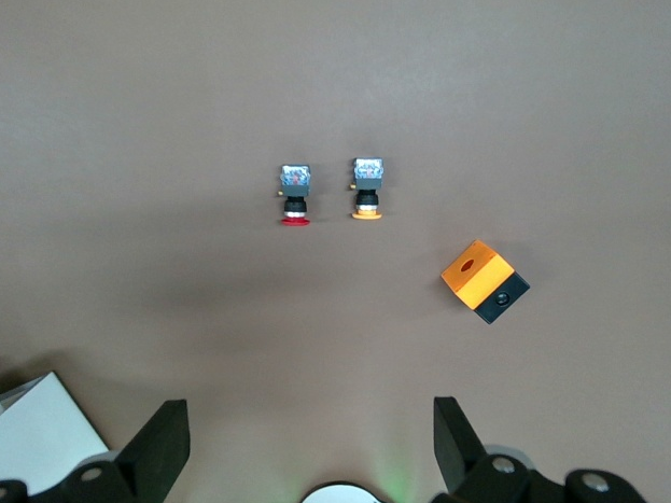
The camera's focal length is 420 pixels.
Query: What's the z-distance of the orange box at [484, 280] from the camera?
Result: 51.0 cm
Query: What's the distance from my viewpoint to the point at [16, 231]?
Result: 55.5 cm
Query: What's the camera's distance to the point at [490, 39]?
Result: 50.2 cm
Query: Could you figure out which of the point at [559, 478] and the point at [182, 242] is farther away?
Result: the point at [559, 478]
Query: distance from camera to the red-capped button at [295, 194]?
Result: 52.3 cm
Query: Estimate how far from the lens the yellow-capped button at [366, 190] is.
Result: 53.1 cm
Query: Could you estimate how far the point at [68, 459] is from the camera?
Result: 56.7 cm
